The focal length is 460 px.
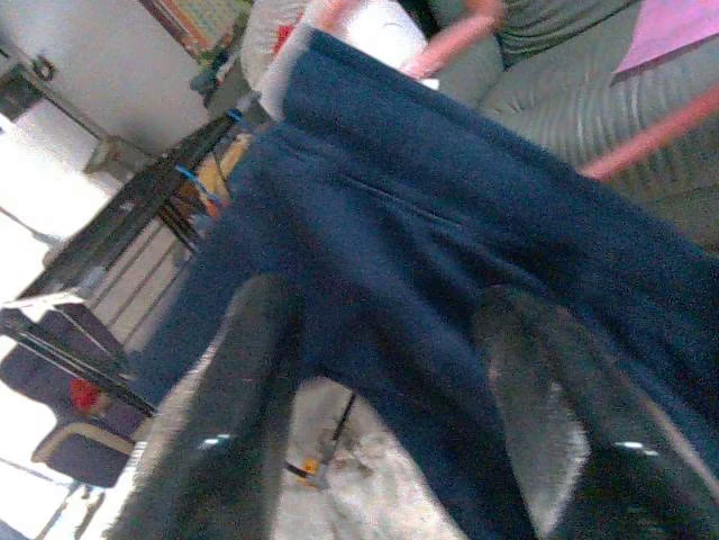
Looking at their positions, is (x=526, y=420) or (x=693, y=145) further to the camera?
(x=693, y=145)

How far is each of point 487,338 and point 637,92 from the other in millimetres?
813

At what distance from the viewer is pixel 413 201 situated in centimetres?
12.1

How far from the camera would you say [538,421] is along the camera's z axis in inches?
2.81

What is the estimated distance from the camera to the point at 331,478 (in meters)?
1.19

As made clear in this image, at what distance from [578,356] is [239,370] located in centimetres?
5.0

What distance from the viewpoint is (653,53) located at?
74.2cm

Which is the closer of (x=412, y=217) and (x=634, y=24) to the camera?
(x=412, y=217)

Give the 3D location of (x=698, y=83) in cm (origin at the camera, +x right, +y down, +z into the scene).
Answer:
(49.6, -27.4, 65.6)

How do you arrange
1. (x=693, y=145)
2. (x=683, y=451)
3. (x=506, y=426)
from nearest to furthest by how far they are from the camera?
1. (x=683, y=451)
2. (x=506, y=426)
3. (x=693, y=145)

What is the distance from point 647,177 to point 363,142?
0.80 m

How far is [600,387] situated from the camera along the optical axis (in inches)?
2.45

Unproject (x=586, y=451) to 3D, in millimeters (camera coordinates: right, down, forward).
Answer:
(30, 24, 59)

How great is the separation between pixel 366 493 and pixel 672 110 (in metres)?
0.99

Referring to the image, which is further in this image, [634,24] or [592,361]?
[634,24]

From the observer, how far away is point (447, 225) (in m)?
0.12

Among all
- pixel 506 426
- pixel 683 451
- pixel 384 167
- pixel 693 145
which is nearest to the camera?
pixel 683 451

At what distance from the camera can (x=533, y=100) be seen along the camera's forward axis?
3.143 feet

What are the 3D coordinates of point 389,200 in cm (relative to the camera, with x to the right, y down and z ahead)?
(0.7, -1.8, 12.1)

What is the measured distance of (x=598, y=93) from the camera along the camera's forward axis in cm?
78.3

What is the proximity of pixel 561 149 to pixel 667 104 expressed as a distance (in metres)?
0.17

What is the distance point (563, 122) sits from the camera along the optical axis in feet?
2.66

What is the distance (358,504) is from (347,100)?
1131 millimetres
